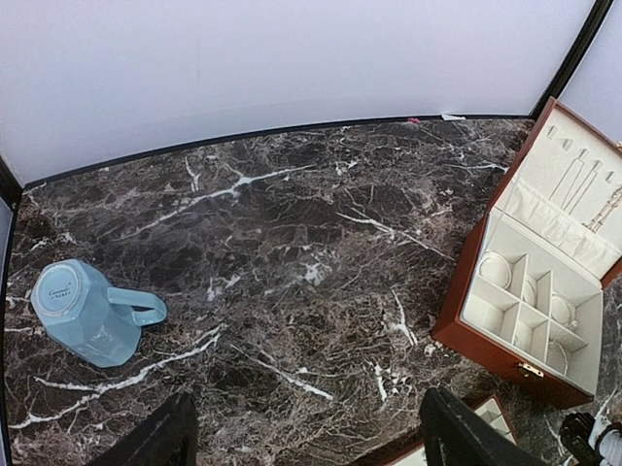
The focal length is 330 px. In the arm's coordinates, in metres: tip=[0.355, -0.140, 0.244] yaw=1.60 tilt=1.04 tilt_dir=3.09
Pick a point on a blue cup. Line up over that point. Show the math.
Blue cup: pixel (87, 315)
Where the gripper would land: (275, 429)
Offset right in the picture ≈ -0.158 m
Offset up in the picture ≈ 0.068 m
Picture right, in the arm's axes = (cos(yaw), sin(yaw)) = (cos(1.60), sin(1.60)) = (-0.029, 1.000)
Picture up, in the arm's axes = (-sin(yaw), cos(yaw)) = (-1.000, -0.029)
Move = offset right * picture right + offset up * picture up = -0.158 * (-0.029, 1.000) + 0.068 * (-1.000, -0.029) = (-0.063, -0.160) m
Target = tip + move = (0.355, -0.140) + (-0.063, -0.160) = (0.292, -0.300) m
Distance to move = sqrt((-0.063)^2 + (-0.160)^2) = 0.172 m
Lined up before moving (within 0.02 m)? 0.172 >= 0.02, so no
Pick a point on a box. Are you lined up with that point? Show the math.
Box: pixel (521, 313)
Where the gripper would land: (275, 429)
Offset right in the picture ≈ 0.304 m
Offset up in the picture ≈ 0.112 m
Picture right, in the arm's axes = (cos(yaw), sin(yaw)) = (cos(1.60), sin(1.60)) = (-0.029, 1.000)
Picture up, in the arm's axes = (-sin(yaw), cos(yaw)) = (-1.000, -0.029)
Move = offset right * picture right + offset up * picture up = 0.304 * (-0.029, 1.000) + 0.112 * (-1.000, -0.029) = (-0.121, 0.301) m
Target = tip + move = (0.355, -0.140) + (-0.121, 0.301) = (0.234, 0.161) m
Distance to move = sqrt((-0.121)^2 + 0.301^2) = 0.324 m
Lined up (within 0.02 m)? 0.324 >= 0.02, so no
